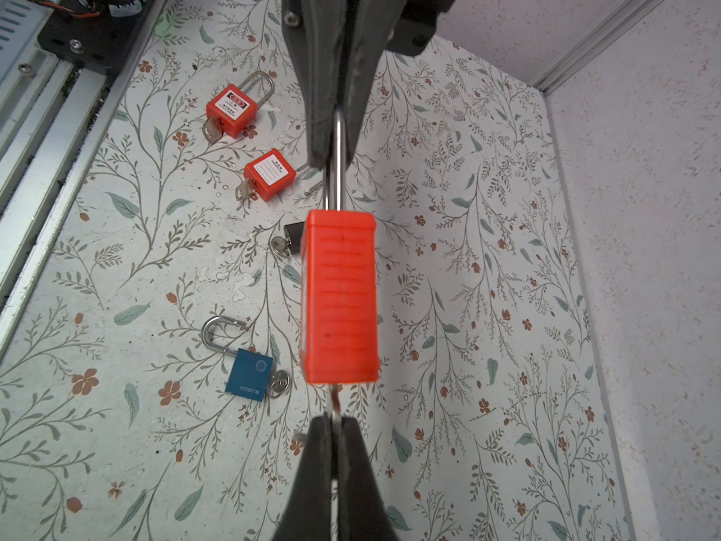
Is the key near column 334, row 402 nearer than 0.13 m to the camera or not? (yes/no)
Yes.
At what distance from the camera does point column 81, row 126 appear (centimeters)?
About 28 cm.
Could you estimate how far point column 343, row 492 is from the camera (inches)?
About 3 in.
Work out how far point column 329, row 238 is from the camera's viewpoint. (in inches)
About 3 in.
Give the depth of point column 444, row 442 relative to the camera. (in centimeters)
About 36 cm.
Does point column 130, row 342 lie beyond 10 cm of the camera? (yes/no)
Yes.
